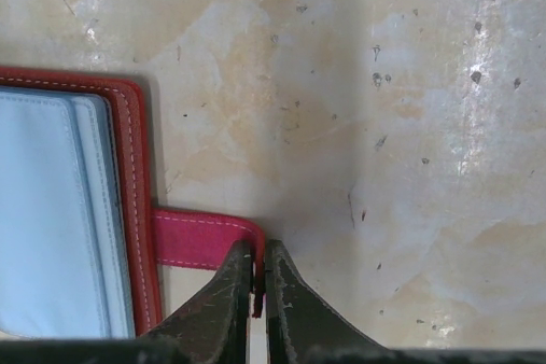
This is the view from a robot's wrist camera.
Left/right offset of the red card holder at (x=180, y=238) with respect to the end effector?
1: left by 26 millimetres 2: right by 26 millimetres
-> 1
